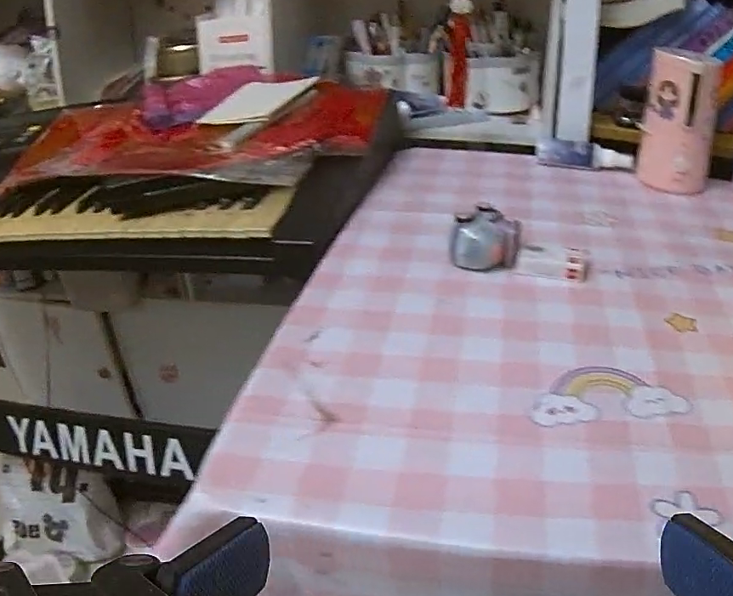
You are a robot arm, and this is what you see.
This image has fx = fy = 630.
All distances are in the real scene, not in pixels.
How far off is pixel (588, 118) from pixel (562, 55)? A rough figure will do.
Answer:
9 centimetres
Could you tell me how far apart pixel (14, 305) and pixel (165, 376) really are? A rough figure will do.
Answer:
39 centimetres
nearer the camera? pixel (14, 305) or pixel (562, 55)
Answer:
Pixel (562, 55)
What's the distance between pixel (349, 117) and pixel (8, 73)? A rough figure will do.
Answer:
77 centimetres
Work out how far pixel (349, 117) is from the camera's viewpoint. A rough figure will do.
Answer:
72 centimetres
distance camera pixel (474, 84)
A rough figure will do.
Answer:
92 centimetres
